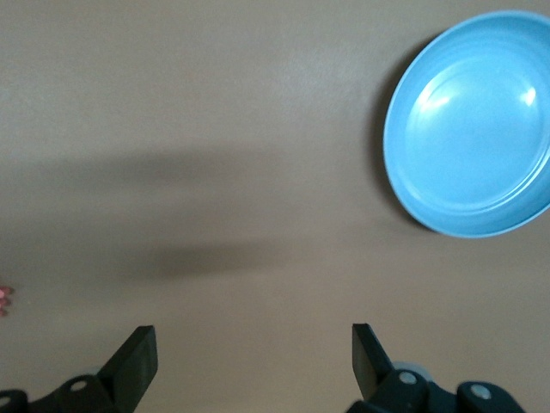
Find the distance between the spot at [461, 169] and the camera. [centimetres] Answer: The camera is 32.1 cm from the spot at [461, 169].
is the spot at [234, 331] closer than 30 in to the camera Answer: Yep.
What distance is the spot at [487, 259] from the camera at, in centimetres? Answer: Its depth is about 35.3 cm.
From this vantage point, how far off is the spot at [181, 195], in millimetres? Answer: About 318 mm from the camera.
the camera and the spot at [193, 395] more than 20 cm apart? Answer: Yep.
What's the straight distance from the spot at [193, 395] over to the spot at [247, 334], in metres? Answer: Roughly 0.100 m.
